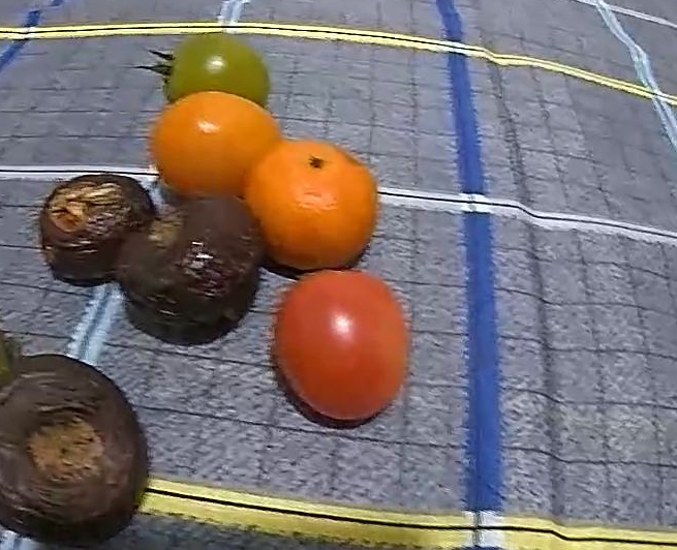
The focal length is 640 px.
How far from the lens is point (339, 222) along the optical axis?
16.8 centimetres

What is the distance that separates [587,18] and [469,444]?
289 millimetres

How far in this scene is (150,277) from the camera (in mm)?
148

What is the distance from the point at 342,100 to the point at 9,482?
0.609 ft

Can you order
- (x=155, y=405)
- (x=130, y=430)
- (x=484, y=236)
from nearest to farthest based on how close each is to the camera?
1. (x=130, y=430)
2. (x=155, y=405)
3. (x=484, y=236)

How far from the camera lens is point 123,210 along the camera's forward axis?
0.556ft

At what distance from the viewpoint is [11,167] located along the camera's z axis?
211 mm

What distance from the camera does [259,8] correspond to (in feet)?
0.980

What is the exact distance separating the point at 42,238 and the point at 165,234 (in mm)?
41

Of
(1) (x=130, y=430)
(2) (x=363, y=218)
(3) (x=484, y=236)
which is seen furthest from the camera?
(3) (x=484, y=236)

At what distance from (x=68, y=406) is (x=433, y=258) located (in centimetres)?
11.4

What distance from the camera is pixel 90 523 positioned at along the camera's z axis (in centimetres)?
11.5

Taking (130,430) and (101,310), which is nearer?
(130,430)

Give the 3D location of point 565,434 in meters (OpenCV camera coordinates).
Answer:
(0.060, 0.039, 0.155)

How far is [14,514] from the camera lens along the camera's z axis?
109mm

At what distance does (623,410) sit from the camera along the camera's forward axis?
0.159 m

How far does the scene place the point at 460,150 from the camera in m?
0.227

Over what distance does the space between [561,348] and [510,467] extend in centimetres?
4.3

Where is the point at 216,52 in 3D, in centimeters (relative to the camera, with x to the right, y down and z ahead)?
(-3.9, -7.7, 20.4)

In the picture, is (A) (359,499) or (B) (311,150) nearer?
(A) (359,499)

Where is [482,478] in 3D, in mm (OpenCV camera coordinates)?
(35, 47, 143)

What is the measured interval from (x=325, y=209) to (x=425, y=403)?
56mm

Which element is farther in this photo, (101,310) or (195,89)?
(195,89)
